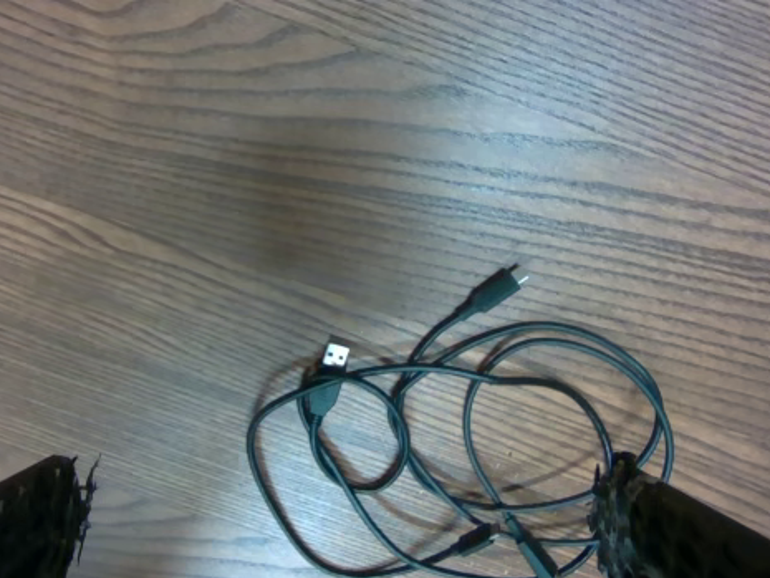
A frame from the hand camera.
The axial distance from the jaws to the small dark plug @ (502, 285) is 180 mm.
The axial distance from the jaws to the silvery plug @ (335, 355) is 180 mm.
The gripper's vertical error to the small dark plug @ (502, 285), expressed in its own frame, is 43 mm down.
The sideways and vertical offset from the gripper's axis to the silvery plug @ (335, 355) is 6 mm left and 85 mm down.
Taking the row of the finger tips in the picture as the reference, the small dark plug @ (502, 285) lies above it.
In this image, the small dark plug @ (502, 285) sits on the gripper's right.
